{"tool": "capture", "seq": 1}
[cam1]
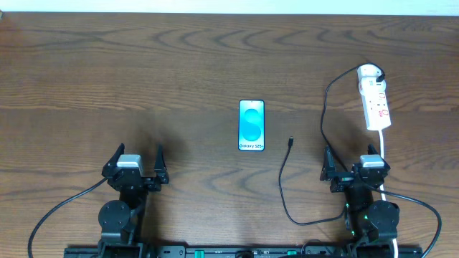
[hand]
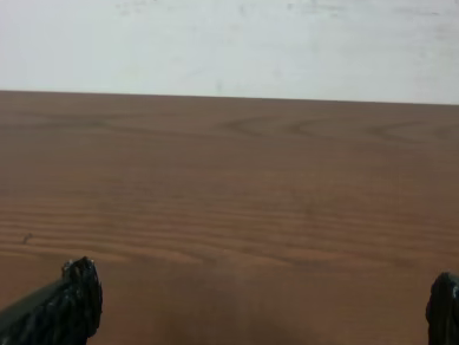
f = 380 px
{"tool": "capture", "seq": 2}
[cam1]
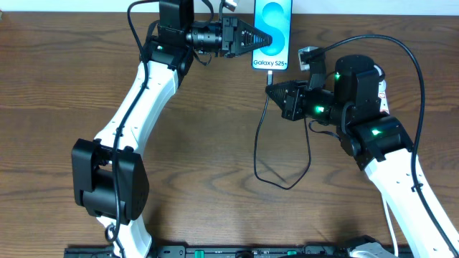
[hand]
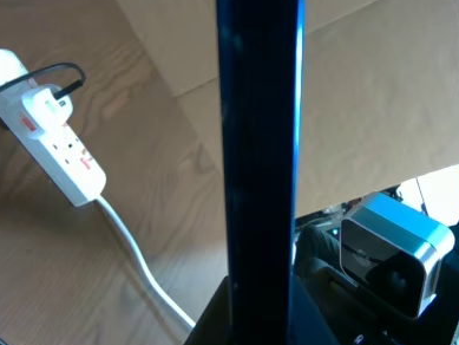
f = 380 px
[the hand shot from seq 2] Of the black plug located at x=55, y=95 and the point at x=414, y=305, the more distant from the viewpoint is the black plug located at x=55, y=95.
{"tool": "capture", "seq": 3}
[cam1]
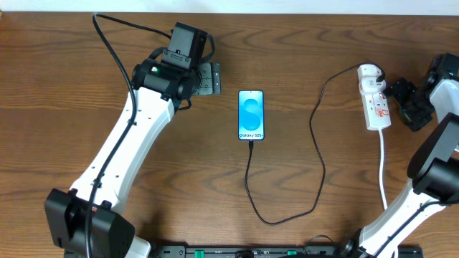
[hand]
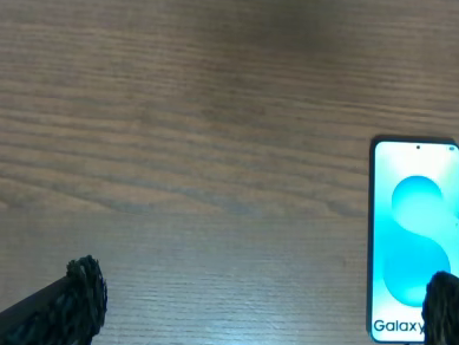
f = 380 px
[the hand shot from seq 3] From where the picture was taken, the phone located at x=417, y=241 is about 11.4in away.
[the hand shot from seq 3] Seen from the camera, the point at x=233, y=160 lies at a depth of 11.8in.
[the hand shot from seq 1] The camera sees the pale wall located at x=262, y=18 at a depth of 21.4in.
